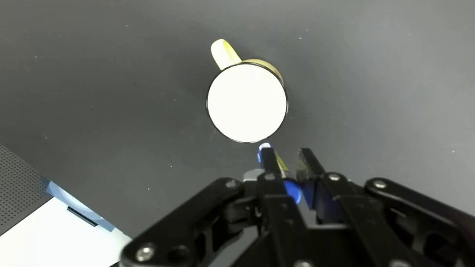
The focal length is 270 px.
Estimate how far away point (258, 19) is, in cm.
35.5
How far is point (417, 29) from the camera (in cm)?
33.0
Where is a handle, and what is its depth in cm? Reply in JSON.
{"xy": [226, 58], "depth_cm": 30.7}
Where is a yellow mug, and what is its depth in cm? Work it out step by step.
Location: (246, 98)
Endpoints: (208, 88), (287, 95)
Apparent size = √((287 - 208)² + (95 - 88)²) = 79 px
True size ≈ 8.8 cm
Distance from the camera = focal length · true size / apparent size = 270 · 8.8 / 79 = 30.1 cm
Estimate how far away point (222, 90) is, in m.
0.309
